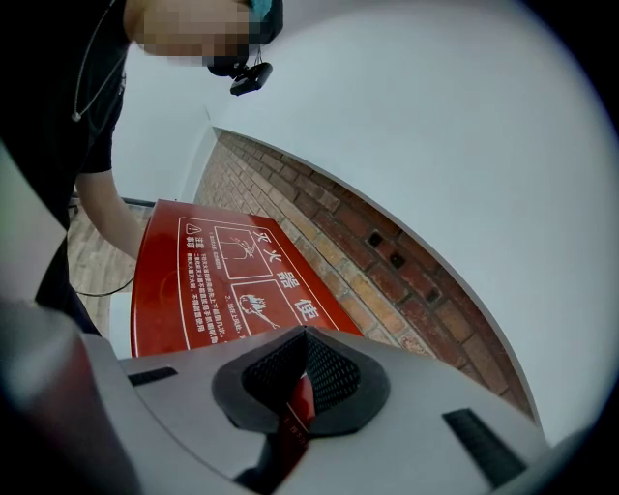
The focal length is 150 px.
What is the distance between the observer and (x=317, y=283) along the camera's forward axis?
7.14 inches

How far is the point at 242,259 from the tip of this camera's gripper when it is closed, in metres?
0.08

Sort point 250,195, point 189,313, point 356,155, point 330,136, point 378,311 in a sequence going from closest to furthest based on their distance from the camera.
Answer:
point 189,313
point 356,155
point 330,136
point 378,311
point 250,195

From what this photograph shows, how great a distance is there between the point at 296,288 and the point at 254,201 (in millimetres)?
699

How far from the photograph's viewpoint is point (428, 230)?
18.3cm

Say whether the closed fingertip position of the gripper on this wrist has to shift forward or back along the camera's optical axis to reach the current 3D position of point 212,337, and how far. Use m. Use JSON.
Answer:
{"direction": "back", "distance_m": 0.031}

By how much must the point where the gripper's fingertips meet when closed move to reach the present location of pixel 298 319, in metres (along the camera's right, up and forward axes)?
(0.001, -0.004, 0.016)

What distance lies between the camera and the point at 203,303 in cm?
8.9

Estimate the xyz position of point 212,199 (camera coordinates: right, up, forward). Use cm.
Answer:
(-88.2, 53.1, 121.0)

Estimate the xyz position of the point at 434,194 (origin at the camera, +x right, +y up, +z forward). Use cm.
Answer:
(20.3, 9.5, 17.5)

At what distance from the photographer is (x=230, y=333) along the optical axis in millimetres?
84

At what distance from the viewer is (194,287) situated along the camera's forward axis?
0.09 meters

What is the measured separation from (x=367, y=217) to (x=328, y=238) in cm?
13.3

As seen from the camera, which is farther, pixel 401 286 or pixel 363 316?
pixel 363 316

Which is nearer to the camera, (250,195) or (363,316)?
(363,316)

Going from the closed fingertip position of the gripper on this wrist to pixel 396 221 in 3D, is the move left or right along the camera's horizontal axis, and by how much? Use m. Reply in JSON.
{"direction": "right", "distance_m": 0.174}

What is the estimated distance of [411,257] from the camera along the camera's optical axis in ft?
1.00

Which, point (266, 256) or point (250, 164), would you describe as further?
point (250, 164)

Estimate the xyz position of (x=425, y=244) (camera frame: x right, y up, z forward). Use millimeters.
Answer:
(197, 18, 201)

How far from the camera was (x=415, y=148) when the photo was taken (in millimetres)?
187

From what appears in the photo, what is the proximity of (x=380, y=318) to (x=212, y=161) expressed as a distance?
7.149ft

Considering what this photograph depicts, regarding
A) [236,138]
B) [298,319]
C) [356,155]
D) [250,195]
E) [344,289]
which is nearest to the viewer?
[298,319]

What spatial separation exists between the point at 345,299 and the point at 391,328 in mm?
146

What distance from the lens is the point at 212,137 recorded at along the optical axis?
1468mm

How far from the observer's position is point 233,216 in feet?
0.66

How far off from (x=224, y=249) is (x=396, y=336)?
0.42 meters

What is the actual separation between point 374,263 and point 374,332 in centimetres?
18.6
